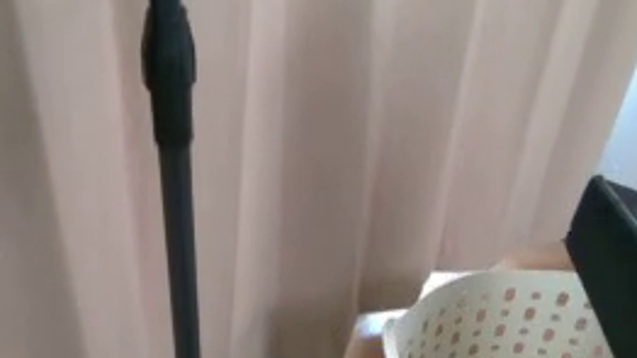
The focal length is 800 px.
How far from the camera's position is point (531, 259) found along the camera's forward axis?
56.52 inches

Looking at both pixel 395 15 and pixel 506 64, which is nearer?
pixel 395 15

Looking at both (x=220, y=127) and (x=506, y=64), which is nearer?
(x=220, y=127)

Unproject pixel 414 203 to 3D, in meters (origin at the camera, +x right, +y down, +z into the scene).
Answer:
(0.134, 0.036, 1.178)

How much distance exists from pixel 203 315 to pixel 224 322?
0.033 m

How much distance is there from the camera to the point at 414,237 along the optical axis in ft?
4.042

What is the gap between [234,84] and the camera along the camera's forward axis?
2.809 feet

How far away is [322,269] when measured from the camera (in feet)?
3.733

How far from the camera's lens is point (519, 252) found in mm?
1407

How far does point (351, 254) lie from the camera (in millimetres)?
1138

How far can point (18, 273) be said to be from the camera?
2.859 feet

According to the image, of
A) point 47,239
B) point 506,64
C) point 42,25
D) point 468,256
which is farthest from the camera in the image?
point 468,256

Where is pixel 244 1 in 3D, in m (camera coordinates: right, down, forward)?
(-0.077, -0.176, 0.801)

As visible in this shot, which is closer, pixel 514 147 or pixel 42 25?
pixel 42 25

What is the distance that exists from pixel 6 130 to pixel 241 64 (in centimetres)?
25.1

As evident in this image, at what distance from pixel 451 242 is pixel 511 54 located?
13.44 inches

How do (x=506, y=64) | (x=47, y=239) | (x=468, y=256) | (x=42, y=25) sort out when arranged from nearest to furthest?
(x=42, y=25) < (x=47, y=239) < (x=506, y=64) < (x=468, y=256)

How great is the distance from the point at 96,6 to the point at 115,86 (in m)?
0.103

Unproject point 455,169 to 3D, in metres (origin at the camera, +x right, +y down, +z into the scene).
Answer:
(0.193, -0.013, 1.183)

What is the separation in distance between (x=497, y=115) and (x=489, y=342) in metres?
0.317

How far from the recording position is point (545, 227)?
1.402 m

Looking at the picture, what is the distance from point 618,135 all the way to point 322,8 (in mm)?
739

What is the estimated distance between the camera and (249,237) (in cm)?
101.5
